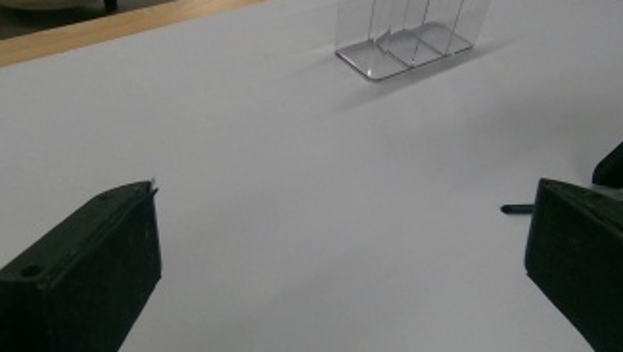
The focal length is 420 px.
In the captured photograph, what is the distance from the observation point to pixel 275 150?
0.282 metres

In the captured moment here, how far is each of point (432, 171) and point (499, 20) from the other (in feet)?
0.848

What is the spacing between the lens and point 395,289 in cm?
21.3

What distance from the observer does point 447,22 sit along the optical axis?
34.6cm

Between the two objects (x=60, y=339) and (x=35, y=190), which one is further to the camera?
(x=35, y=190)

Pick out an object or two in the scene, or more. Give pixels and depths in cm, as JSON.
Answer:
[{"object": "organizer", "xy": [418, 2], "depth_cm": 31.1}]

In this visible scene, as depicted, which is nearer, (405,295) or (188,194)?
(405,295)

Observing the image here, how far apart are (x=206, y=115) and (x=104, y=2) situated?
5.439ft

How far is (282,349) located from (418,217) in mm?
111

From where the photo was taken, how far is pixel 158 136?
285 mm

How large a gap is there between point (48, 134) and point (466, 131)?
29.7cm

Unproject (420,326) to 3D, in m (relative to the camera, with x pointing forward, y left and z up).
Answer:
(0.200, -0.052, -0.072)

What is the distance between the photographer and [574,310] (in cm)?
8.2

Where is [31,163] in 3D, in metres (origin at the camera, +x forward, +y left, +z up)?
(0.261, 0.181, 0.008)

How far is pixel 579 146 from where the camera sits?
0.302m

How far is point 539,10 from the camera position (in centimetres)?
46.2

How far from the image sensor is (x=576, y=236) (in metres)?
0.081

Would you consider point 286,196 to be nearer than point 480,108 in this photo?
Yes
